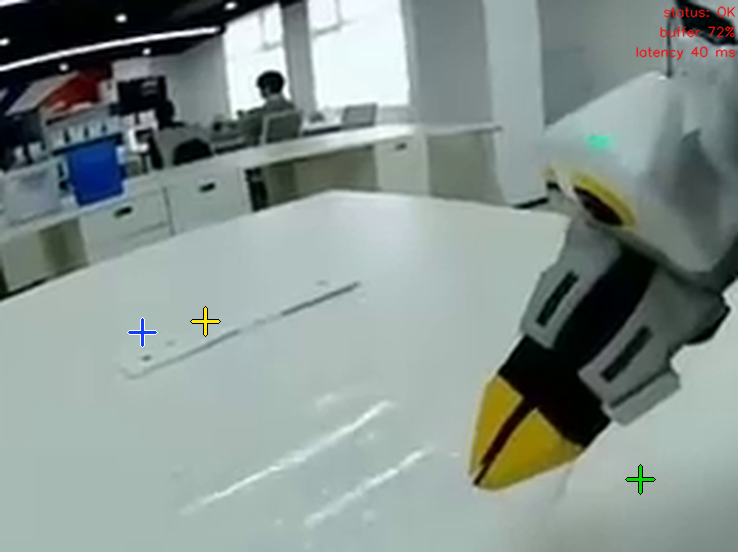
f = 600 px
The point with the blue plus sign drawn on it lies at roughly 26.2 inches from the camera.
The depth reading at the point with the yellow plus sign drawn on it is 26.3 inches.
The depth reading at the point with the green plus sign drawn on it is 12.4 inches.
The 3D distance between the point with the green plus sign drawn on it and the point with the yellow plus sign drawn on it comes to 19.8 inches.
